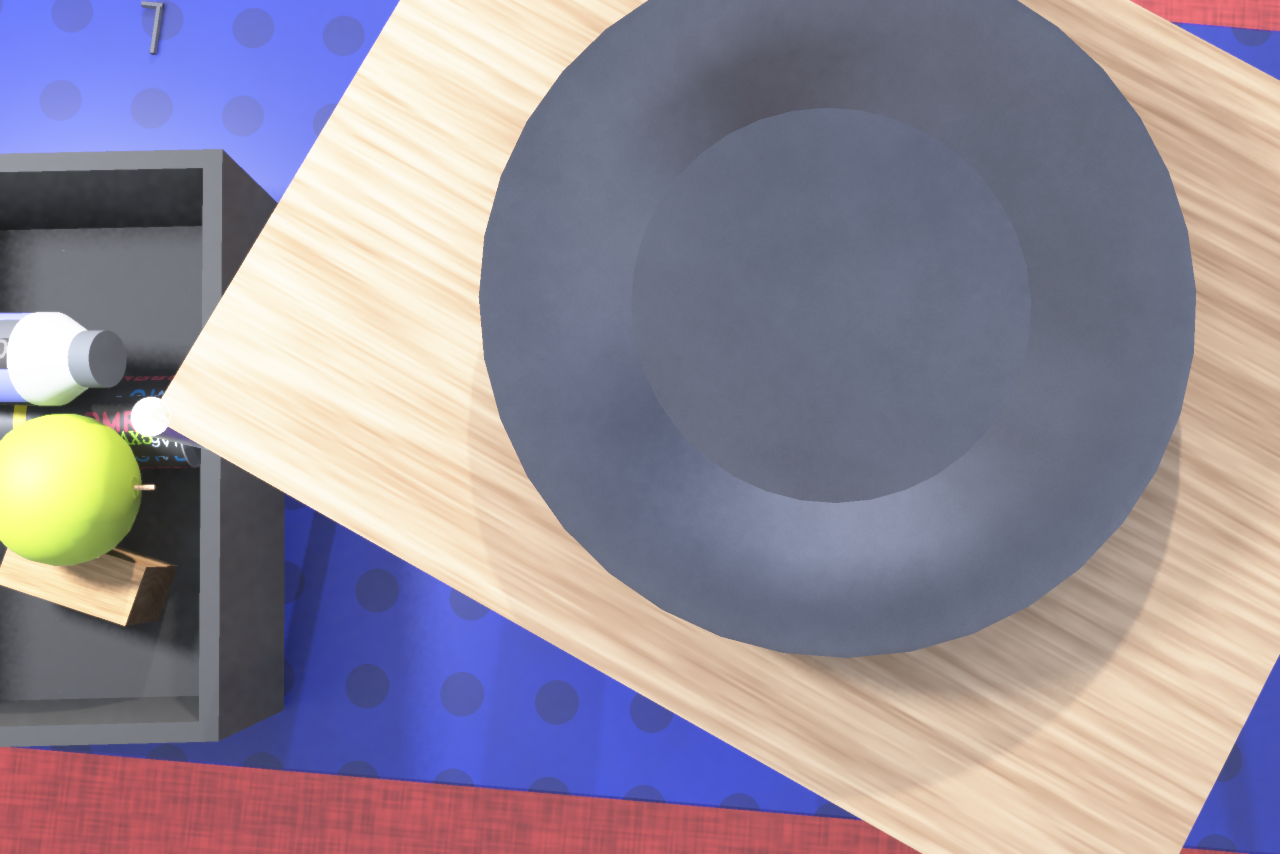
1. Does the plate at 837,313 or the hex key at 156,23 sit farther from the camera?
The hex key.
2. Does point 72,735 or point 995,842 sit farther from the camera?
Point 72,735.
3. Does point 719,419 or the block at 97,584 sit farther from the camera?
The block at 97,584.
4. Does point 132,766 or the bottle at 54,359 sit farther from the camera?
Point 132,766.
